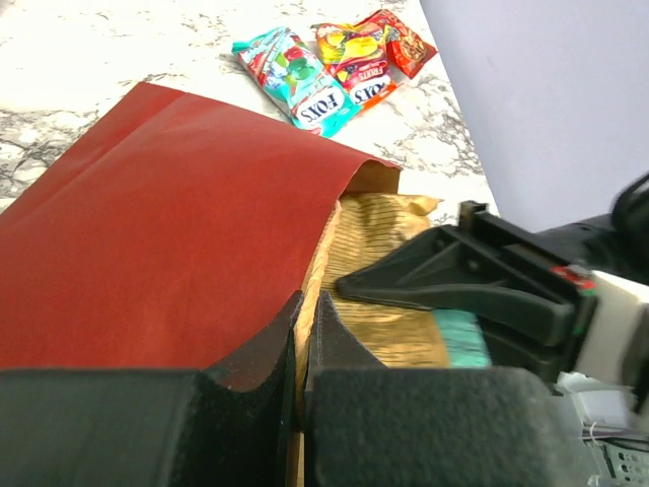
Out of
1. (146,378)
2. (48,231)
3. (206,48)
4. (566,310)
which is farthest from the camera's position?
(206,48)

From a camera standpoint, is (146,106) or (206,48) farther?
(206,48)

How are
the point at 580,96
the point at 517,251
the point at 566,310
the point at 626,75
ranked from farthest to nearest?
the point at 580,96
the point at 626,75
the point at 517,251
the point at 566,310

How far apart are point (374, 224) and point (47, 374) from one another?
0.248 metres

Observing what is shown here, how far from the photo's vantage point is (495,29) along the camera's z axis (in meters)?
0.785

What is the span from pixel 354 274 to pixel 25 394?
0.216 meters

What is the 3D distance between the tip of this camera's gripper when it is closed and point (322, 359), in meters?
0.068

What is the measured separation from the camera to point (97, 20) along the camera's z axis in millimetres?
442

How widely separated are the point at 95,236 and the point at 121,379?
22.0 cm

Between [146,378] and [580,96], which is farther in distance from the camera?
[580,96]

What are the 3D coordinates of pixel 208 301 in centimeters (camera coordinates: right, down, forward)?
(-5.4, 2.4, 17.9)

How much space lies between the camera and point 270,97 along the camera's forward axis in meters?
0.551

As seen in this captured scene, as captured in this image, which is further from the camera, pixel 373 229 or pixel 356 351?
pixel 373 229

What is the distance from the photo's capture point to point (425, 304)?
0.725 ft

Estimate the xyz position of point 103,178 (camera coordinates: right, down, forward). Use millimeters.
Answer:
(-145, -46, 255)

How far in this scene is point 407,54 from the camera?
2.238ft

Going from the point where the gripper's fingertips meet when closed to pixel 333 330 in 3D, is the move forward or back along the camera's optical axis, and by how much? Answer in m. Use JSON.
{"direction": "back", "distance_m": 0.048}

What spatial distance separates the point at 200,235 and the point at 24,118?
312mm

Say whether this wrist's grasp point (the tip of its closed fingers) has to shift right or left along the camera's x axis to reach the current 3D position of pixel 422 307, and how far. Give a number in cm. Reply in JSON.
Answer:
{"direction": "right", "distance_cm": 6.0}

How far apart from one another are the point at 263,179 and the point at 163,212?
5.8 centimetres

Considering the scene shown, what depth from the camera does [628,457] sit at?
2.494 ft

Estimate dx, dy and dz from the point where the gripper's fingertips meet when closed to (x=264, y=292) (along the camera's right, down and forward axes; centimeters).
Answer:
(-2.0, 0.0, 2.3)

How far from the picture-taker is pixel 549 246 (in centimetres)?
20.9

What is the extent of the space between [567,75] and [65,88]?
778mm

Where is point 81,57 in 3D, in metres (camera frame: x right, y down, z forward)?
(-0.265, -0.206, 0.423)

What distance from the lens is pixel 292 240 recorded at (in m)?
0.184

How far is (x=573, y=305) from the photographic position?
0.604 feet
